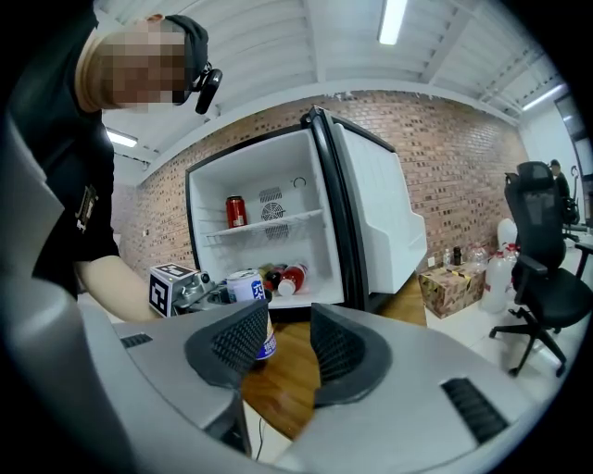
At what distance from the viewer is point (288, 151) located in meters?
0.378

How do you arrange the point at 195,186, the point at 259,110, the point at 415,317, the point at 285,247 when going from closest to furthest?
the point at 415,317 → the point at 195,186 → the point at 285,247 → the point at 259,110

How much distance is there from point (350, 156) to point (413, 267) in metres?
0.329

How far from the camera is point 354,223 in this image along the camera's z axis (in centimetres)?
24.8

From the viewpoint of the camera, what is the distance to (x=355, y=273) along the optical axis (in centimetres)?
25.3

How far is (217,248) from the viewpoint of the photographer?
44.4 centimetres

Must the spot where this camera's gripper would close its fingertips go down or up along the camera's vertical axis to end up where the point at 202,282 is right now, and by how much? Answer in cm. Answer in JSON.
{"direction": "down", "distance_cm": 3.0}

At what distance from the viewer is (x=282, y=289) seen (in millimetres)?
330

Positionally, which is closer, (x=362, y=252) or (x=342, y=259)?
(x=362, y=252)

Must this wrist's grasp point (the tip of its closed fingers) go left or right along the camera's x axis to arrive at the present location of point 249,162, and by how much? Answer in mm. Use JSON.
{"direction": "left", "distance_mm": 137}

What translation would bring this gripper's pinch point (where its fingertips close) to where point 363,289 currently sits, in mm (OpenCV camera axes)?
(140, 58, 142)

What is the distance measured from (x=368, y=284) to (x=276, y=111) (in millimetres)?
1949

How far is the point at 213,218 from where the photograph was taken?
0.445 meters

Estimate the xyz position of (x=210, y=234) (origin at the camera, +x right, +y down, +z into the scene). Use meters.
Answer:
(-0.272, 0.005, 0.407)

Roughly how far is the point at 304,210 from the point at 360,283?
0.336 m

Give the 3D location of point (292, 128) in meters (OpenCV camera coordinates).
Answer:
(-0.009, -0.269, 0.309)

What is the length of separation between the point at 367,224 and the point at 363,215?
2.0cm

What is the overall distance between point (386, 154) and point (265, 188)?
0.477 meters

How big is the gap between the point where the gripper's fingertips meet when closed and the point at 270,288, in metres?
0.293

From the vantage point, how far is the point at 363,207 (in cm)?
25.9

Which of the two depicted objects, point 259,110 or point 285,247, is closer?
point 285,247

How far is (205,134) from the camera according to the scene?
156.0 centimetres

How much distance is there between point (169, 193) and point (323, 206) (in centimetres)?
257.7

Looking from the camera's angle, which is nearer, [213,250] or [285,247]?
[213,250]

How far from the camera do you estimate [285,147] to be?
14.13 inches

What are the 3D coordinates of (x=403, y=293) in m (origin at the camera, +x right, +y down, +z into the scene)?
(0.323, 0.183, 0.338)

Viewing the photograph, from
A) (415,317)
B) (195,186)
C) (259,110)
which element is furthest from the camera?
(259,110)
